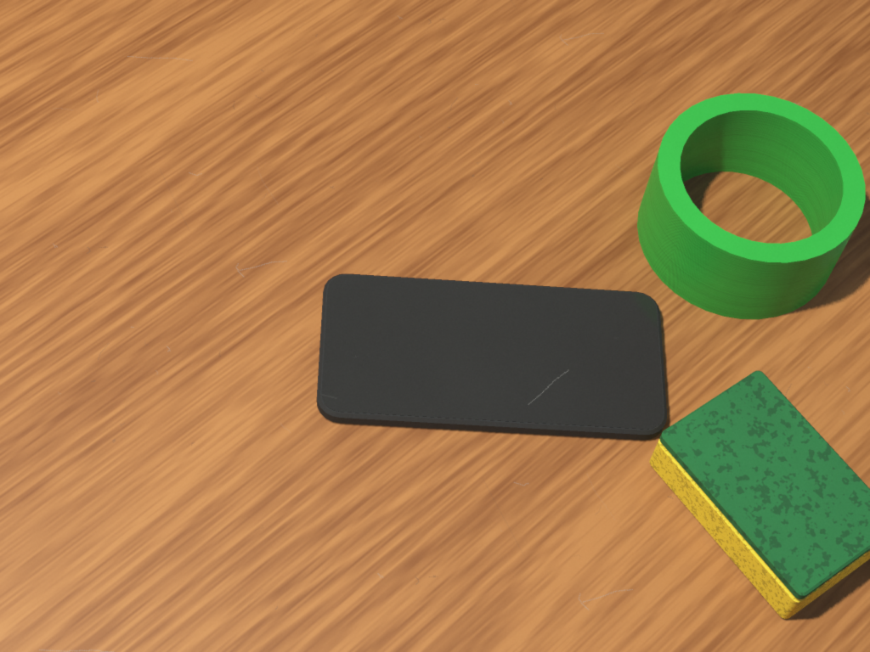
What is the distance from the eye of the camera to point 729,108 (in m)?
0.770

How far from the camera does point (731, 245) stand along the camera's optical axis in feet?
2.390

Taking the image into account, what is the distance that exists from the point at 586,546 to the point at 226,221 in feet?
0.747

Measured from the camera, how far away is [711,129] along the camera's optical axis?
776 millimetres

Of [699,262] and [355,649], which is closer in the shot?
[355,649]

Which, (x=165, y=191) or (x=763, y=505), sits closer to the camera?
(x=763, y=505)

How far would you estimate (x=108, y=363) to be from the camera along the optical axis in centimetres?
72.3

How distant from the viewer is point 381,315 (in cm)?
74.0

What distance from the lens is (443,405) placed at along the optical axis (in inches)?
28.27

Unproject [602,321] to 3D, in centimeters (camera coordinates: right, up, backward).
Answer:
(7.7, 0.2, -74.9)

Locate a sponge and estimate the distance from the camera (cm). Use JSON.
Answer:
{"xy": [768, 491], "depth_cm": 68.7}

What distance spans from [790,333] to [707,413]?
0.278 ft

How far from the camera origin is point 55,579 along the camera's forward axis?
66.9cm

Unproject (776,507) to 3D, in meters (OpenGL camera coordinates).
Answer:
(0.143, -0.076, -0.684)

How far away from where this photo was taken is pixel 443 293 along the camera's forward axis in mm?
749

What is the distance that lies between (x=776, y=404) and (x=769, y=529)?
60mm

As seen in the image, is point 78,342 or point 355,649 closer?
point 355,649

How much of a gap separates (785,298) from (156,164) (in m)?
0.302
